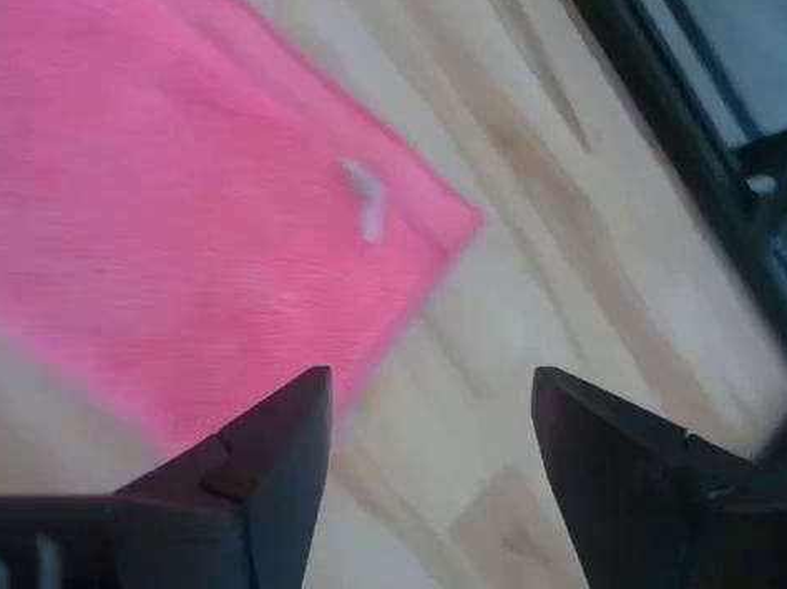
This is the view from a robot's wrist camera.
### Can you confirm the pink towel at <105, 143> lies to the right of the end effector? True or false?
false

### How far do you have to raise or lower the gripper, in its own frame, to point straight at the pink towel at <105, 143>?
3.8 cm up

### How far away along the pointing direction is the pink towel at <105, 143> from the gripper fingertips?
10.9 cm

